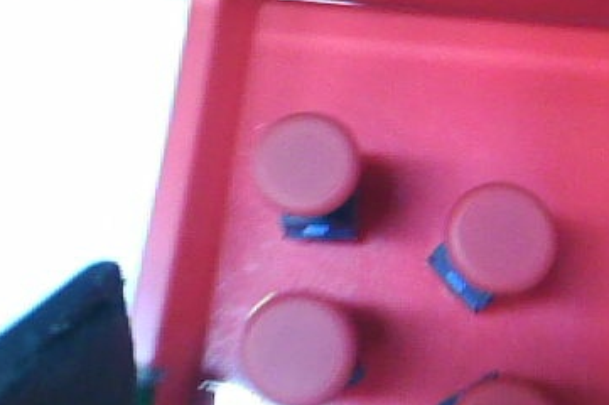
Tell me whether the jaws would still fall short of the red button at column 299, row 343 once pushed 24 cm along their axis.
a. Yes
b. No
b. No
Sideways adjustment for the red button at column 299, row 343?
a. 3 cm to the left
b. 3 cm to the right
a. 3 cm to the left
